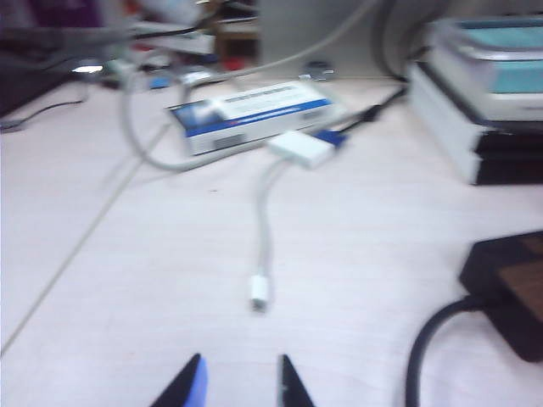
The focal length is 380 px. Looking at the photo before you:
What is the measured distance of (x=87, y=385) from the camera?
21.3 centimetres

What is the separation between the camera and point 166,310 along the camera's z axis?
0.828 feet

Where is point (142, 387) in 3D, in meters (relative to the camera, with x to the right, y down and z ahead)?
(-0.074, 0.100, 0.211)

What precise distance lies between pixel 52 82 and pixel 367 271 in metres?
0.557

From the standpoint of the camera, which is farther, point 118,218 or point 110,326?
point 118,218

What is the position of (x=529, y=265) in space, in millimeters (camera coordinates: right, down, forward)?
(150, 37, 231)

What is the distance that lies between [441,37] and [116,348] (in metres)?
0.432

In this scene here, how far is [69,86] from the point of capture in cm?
58.7

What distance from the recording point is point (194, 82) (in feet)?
1.914

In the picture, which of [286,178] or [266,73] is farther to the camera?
[266,73]

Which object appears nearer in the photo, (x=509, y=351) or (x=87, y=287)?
(x=509, y=351)

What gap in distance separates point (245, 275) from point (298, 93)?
0.295 meters

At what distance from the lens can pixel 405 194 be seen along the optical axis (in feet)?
1.149

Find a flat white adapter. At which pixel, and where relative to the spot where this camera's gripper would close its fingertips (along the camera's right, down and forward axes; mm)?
(302, 151), offset (33, -91, 290)

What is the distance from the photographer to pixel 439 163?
39.1cm

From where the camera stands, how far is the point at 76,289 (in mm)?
268

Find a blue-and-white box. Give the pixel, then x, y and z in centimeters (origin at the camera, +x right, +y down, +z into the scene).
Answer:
(255, 114), at (-2.6, -10.3, 44.0)

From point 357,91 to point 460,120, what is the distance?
210mm

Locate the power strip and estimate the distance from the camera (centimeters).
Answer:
(508, 288), 22.0 centimeters

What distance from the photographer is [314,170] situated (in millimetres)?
387
